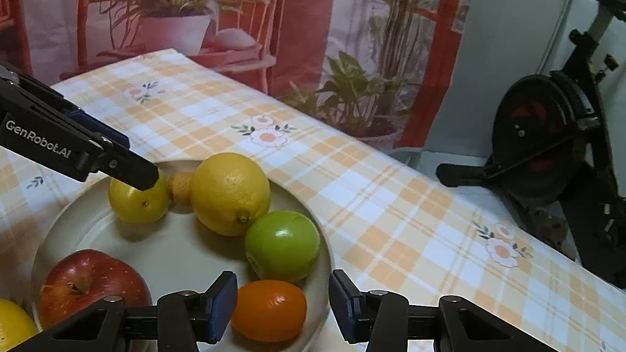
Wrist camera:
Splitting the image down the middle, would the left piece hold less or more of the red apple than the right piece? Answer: More.
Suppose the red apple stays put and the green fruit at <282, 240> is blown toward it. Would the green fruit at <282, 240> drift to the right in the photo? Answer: No.
